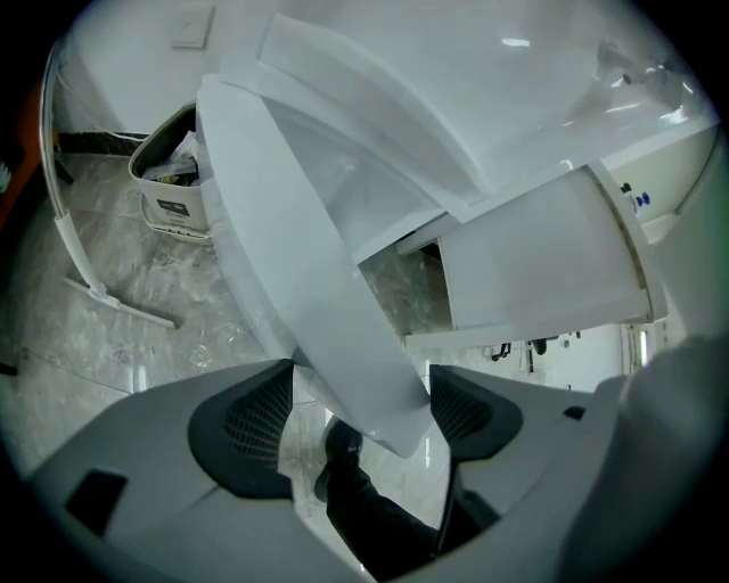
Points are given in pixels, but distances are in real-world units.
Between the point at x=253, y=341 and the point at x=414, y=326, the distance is 59.6 centimetres.
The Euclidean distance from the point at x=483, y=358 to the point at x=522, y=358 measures 252.9 centimetres.
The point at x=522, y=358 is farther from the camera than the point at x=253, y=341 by 211.6 centimetres.
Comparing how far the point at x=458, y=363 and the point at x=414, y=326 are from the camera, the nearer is the point at x=414, y=326.
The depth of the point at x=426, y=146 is 11.2 centimetres.
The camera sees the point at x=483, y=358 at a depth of 115.8 centimetres.
